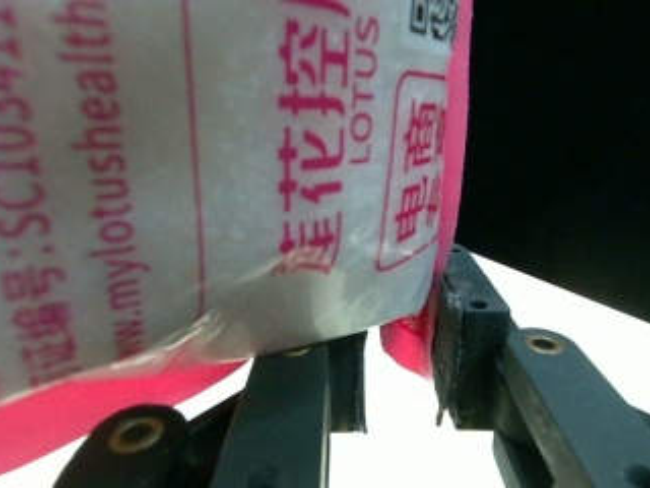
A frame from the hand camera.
Find the distance between the point at column 553, row 389 and the camera. In cm, please. Number only.
Answer: 6.1
Find the distance between the point at column 94, row 127 and the camera. In cm, please. Number only.
Answer: 4.6
Find the distance between the point at column 490, row 340 and the camera. In cm, please. Number only.
Answer: 7.5
Find the distance between the point at column 68, row 208 and the camera. In cm, please. Number only.
Answer: 4.8
